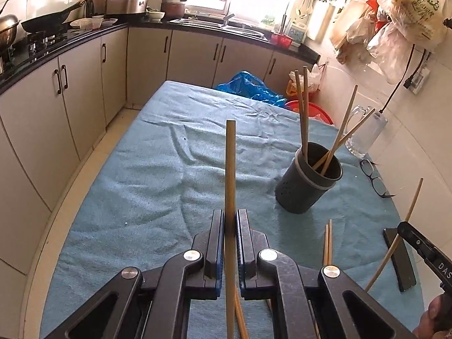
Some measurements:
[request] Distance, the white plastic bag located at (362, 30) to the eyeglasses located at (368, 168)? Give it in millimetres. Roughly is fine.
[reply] About 712 mm.
